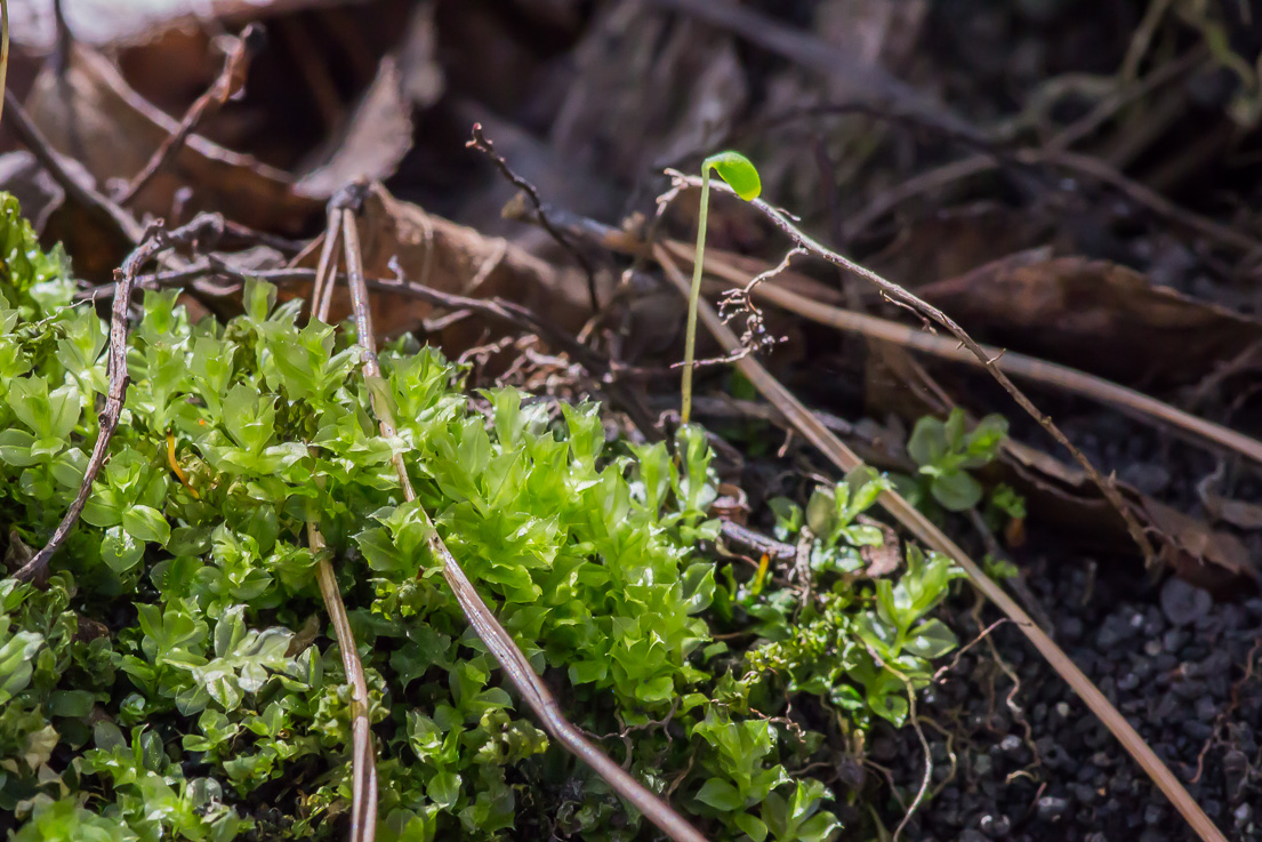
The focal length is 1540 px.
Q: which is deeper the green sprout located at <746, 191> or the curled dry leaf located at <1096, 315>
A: The curled dry leaf.
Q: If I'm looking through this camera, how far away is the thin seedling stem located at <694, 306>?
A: 4.9 inches.
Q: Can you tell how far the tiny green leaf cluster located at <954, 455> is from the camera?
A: 5.1 inches.
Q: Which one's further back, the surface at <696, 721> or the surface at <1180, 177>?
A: The surface at <1180, 177>.
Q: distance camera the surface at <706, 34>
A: 7.6 inches.
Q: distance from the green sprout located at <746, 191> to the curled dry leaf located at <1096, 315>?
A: 1.8 inches.
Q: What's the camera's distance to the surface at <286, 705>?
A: 4.0 inches.
